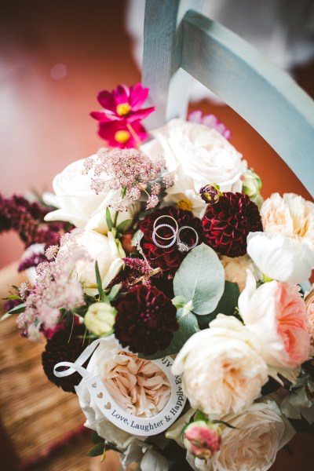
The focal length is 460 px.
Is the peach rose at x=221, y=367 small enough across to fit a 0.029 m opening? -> nope
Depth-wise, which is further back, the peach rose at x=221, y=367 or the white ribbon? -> white ribbon
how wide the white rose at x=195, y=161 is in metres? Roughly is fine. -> 0.09
